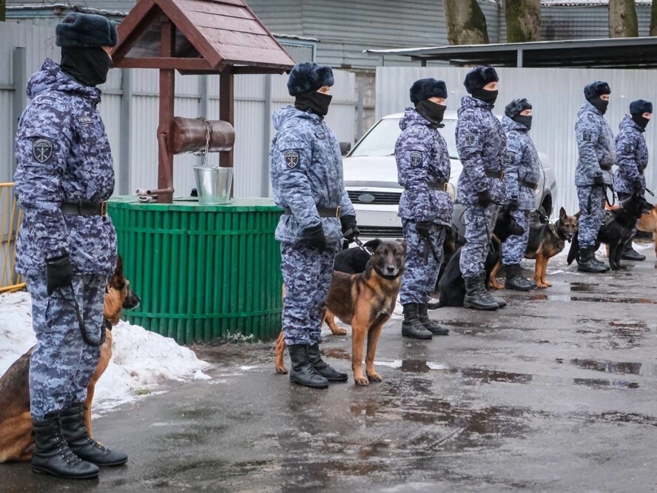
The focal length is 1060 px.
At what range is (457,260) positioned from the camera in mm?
10471

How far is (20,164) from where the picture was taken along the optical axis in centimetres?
477

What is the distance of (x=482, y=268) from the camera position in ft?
33.5

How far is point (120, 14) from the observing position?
18.9 m

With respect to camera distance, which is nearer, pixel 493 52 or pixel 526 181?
pixel 526 181

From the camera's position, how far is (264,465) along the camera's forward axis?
5.16m

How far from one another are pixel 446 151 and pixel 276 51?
164cm

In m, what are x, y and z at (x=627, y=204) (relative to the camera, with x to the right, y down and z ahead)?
(3.79, -0.53, 13.42)

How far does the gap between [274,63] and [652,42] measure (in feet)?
35.3

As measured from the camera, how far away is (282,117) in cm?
692

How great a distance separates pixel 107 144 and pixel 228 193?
11.1ft

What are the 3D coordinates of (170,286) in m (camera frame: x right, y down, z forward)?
(-1.18, 0.30, 7.97)

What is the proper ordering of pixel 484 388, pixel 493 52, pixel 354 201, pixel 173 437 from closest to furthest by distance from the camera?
1. pixel 173 437
2. pixel 484 388
3. pixel 354 201
4. pixel 493 52

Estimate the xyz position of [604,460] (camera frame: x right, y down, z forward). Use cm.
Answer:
(139, 107, 532)

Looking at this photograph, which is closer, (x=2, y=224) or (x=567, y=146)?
(x=2, y=224)

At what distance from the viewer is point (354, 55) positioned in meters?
29.7

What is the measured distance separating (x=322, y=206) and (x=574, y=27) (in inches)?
1142

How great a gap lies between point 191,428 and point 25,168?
184cm

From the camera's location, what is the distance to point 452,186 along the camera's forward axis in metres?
12.2

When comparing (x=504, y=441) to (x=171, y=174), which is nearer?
(x=504, y=441)

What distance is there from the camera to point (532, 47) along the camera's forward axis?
735 inches

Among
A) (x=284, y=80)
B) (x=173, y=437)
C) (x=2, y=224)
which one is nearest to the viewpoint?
(x=173, y=437)

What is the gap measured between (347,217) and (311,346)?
897mm
